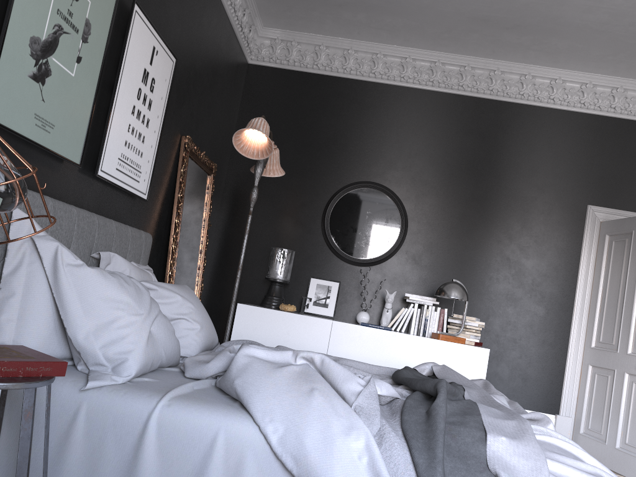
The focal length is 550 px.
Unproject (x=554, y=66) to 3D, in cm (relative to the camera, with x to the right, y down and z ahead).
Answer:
(249, -193, 581)

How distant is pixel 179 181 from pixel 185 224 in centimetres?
43

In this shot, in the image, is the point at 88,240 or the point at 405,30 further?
the point at 405,30

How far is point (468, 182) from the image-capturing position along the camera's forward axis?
5.91m

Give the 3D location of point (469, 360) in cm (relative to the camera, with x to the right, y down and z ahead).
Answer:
(139, 102, 508)

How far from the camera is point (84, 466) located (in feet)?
6.62

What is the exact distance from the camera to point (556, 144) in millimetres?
5891

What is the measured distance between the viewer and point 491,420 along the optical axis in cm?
214

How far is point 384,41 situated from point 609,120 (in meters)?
2.55

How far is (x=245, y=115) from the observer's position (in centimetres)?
614

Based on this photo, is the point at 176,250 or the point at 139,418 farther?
the point at 176,250

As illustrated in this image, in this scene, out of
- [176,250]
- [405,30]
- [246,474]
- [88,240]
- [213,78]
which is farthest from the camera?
[405,30]

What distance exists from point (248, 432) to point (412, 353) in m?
3.32

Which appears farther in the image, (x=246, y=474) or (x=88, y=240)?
(x=88, y=240)

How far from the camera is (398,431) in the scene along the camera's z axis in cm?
204

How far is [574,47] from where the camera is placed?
5.38 metres

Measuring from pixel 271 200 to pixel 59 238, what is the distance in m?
3.48

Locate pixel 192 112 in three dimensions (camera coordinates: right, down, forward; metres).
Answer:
(-1.07, -1.17, 4.70)

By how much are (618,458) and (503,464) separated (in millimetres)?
3861

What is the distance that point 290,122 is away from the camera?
20.0 ft

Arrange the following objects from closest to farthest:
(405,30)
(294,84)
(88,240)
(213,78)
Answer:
(88,240) → (213,78) → (405,30) → (294,84)

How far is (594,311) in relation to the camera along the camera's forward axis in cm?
561

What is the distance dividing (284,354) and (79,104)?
1.68 metres
